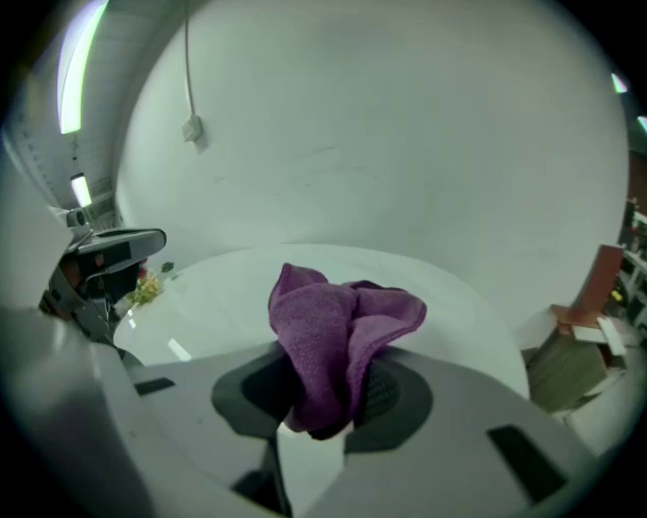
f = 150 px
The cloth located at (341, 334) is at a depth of 8 cm.
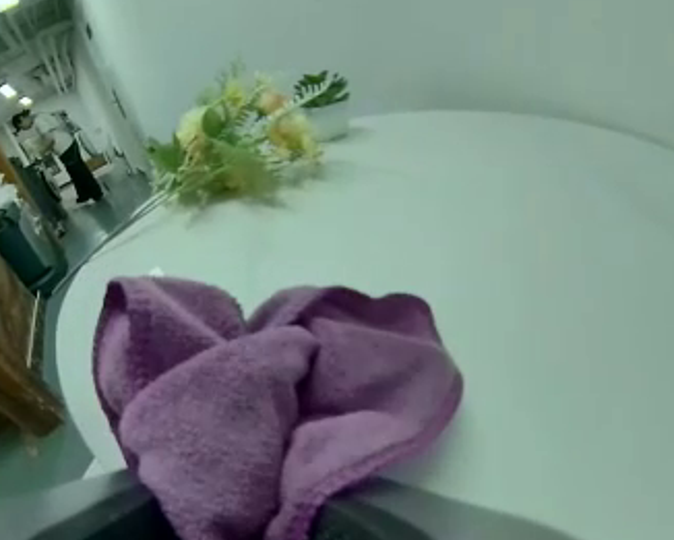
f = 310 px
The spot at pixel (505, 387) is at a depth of 13 cm.
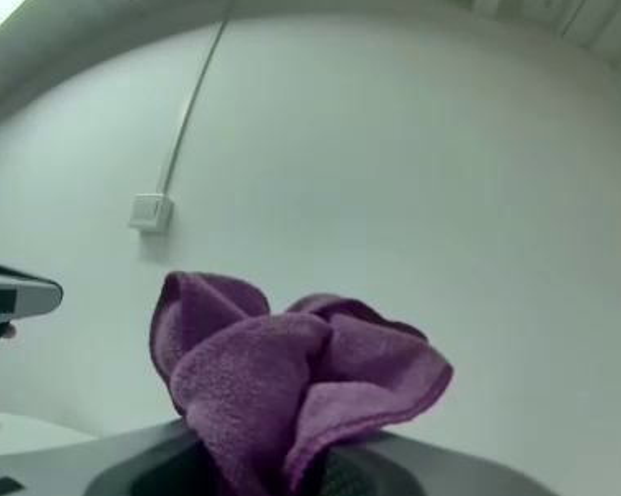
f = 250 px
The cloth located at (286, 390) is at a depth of 8 cm.
